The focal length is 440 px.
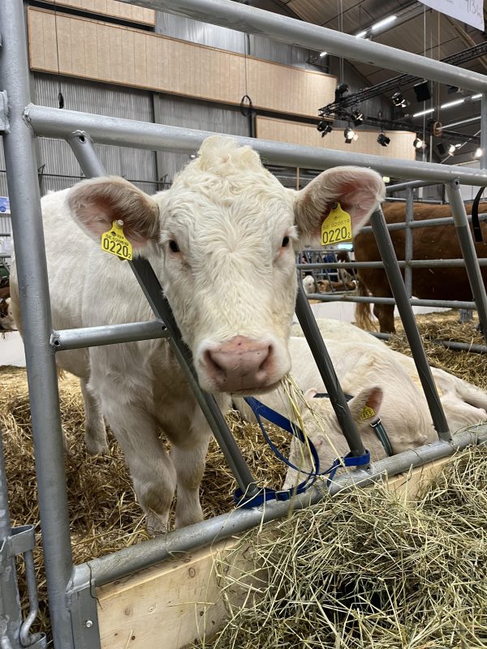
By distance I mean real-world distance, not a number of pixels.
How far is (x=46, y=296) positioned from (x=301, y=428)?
76 centimetres

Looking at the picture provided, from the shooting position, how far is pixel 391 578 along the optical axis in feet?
3.56

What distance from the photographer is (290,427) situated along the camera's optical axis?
55.4 inches

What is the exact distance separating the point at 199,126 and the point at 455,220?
14.1 meters

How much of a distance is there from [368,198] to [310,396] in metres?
1.16

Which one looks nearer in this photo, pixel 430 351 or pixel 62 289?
pixel 62 289

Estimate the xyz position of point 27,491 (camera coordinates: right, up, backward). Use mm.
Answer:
(-1009, -778, -2072)

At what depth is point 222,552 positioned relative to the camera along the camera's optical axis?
3.75 feet

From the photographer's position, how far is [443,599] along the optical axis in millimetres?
1059

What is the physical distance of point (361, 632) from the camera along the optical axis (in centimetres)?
99

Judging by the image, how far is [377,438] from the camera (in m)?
1.94

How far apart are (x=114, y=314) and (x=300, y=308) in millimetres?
641

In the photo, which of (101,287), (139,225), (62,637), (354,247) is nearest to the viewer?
(62,637)

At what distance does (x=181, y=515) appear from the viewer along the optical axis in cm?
185

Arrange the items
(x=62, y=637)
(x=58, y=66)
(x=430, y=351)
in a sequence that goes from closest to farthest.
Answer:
(x=62, y=637), (x=430, y=351), (x=58, y=66)

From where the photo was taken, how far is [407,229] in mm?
4566

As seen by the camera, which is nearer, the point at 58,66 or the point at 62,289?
the point at 62,289

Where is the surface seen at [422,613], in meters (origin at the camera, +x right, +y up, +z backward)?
(0.42, -0.68, -1.05)

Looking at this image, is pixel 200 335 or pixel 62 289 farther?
pixel 62 289

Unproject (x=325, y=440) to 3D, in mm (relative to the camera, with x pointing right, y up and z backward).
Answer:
(351, -496, -1895)

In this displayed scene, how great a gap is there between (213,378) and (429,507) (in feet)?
3.33

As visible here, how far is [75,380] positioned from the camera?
15.4 ft

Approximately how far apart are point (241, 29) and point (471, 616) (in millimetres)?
1775
